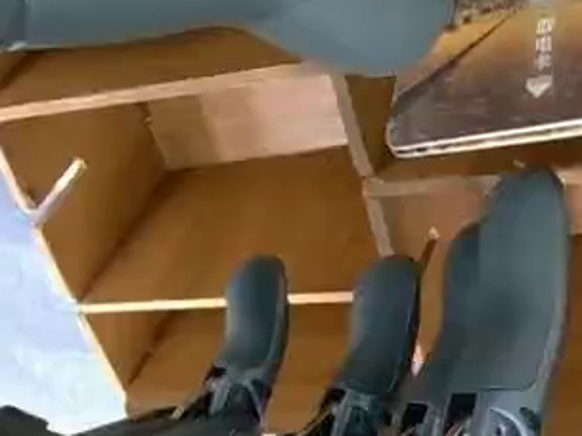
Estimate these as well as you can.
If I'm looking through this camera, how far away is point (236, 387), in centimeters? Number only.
16.5

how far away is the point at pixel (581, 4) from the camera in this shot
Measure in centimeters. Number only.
12.8

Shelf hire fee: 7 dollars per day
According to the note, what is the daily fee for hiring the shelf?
7 dollars

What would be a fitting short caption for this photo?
Robot hand reaching towards wooden cubbies

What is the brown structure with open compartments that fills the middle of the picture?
It is a wooden shelf unit with open cubbies.

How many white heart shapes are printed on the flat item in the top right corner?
There is one white heart shape.

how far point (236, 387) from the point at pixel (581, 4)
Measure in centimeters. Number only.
9.5

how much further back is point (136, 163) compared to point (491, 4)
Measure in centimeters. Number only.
12.1

